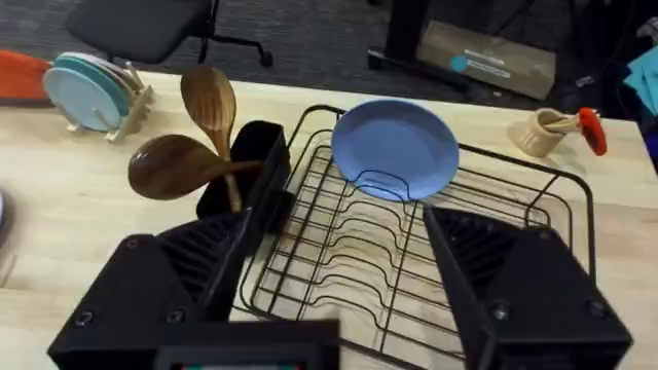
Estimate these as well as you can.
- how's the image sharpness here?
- A bit soft and low-res
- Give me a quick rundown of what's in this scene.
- A light wooden table holds a black wire dish rack with a blue plate in it and a black holder with wooden utensils on its left side. A small rack of plates sits at the upper left and a small wooden cup with utensils at the upper right. Dark gripper fingers fill the lower part of the view, and a chair and a cardboard box are on the dark floor behind the table.
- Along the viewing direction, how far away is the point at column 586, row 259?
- 0.54 metres
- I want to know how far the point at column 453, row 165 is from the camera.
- 0.50 metres
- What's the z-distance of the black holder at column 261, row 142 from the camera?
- 0.52 metres
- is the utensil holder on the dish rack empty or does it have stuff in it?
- It has wooden utensils in it.
